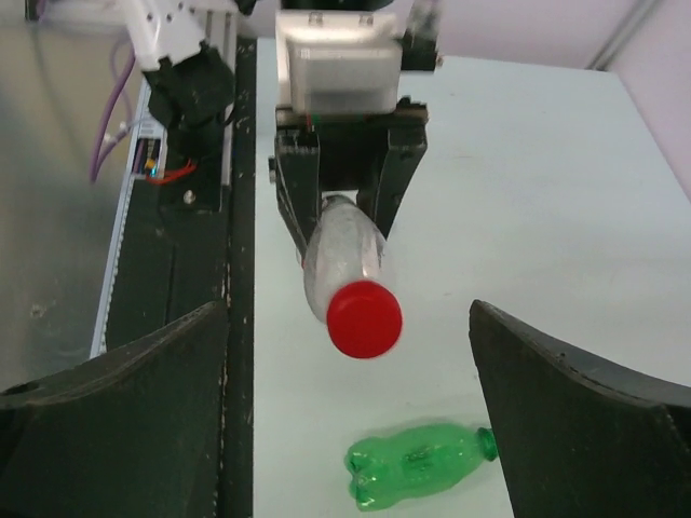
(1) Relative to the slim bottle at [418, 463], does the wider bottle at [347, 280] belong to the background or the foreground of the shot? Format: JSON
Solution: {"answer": "the foreground"}
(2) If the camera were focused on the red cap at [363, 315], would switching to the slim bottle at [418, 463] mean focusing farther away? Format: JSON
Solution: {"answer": "yes"}
